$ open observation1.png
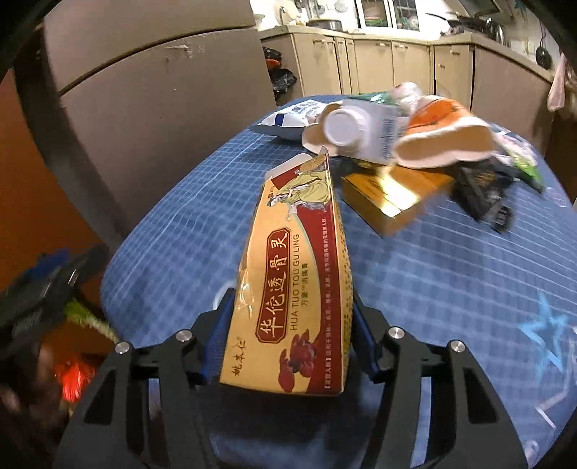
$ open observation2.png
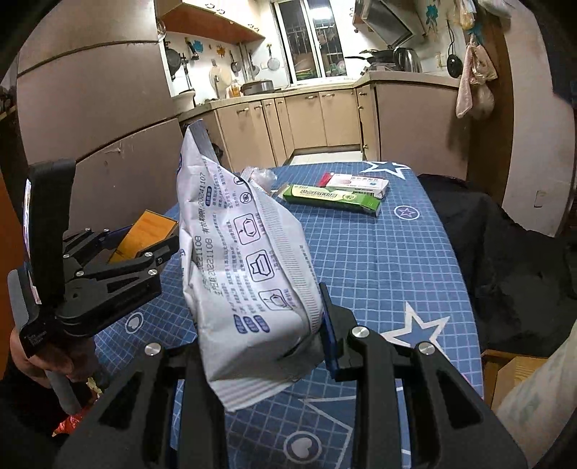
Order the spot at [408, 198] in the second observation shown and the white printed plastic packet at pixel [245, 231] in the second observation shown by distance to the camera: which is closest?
The white printed plastic packet at pixel [245, 231] in the second observation shown
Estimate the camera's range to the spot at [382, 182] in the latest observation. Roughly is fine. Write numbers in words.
Thirty-six centimetres
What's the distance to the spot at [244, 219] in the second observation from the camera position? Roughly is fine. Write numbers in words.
Ten centimetres
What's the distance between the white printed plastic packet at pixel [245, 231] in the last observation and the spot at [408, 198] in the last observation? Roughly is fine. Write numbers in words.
Thirty-three centimetres
